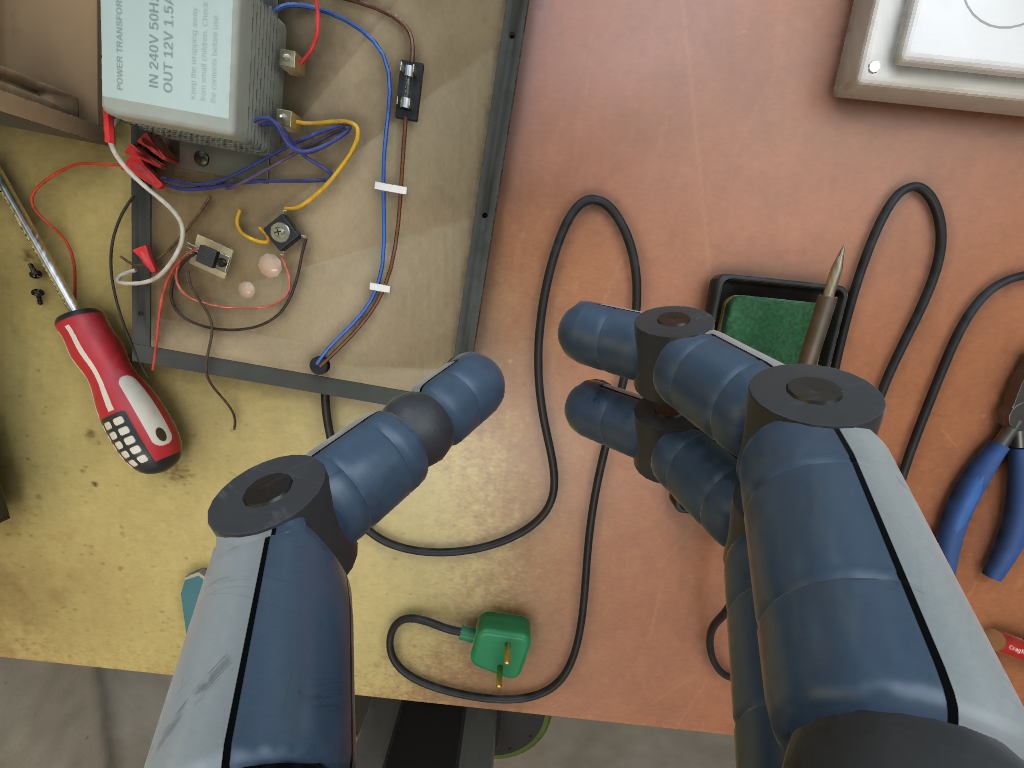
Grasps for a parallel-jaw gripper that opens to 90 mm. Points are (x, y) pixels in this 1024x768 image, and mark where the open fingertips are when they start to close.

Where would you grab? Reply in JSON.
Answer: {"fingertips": [[379, 89], [437, 98]]}

